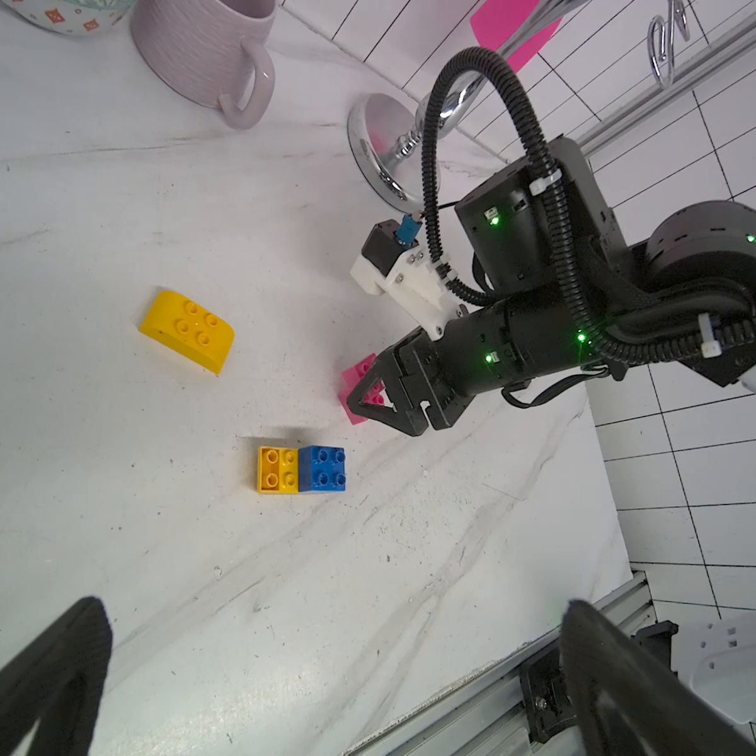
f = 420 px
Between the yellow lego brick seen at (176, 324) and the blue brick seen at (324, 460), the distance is 0.142 m.
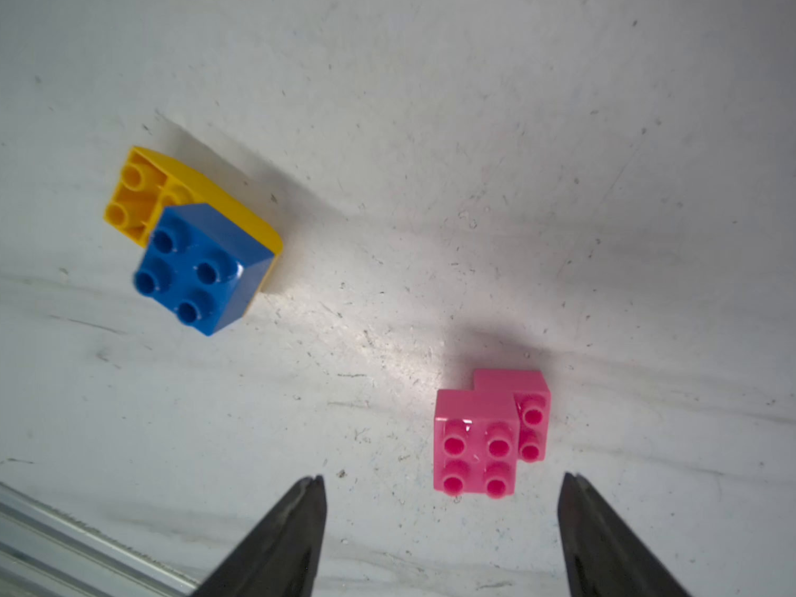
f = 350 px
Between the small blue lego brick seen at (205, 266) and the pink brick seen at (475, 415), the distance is 0.106 m.
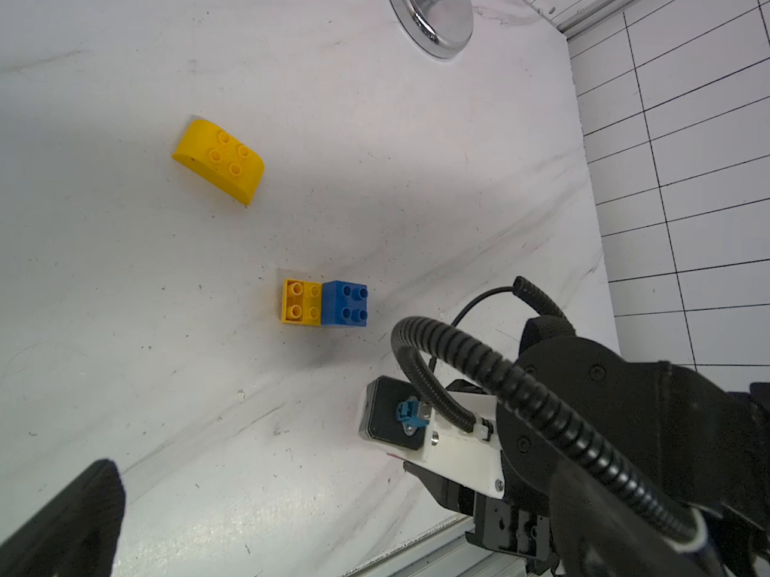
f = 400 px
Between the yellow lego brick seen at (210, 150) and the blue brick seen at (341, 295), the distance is 0.137 m.
